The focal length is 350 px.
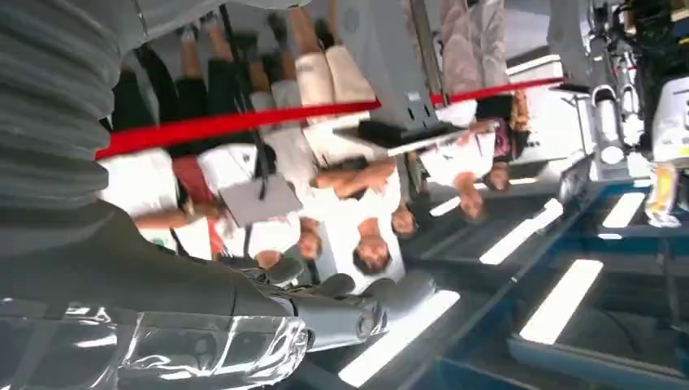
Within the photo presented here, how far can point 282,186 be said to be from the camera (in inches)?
64.87

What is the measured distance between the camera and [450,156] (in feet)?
8.122

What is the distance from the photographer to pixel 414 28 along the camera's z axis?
201.0 cm

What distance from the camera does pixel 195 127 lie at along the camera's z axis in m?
1.065

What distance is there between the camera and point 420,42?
2019 millimetres

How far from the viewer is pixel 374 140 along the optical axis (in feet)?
4.341

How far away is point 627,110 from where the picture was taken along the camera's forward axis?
5.740 ft

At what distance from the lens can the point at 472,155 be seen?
2433 mm

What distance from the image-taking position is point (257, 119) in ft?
3.870
